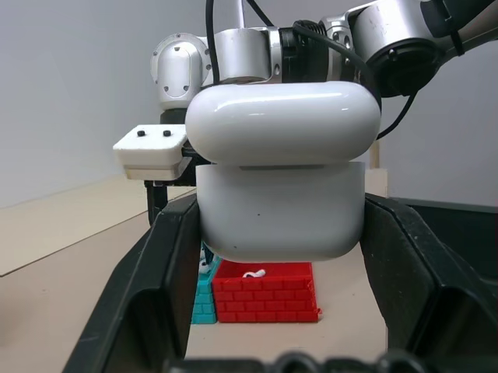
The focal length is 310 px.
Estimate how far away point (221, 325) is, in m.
0.21
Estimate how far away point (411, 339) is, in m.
0.06
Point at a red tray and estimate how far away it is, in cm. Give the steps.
Position in the image: (281, 297)
Endpoints: (213, 291), (314, 291)
Apparent size = 314 - 213 = 101 px
True size ~ 6.7 cm
Distance from the camera = focal length * true size / apparent size = 310 * 6.7 / 101 = 20.6 cm
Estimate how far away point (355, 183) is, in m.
0.08
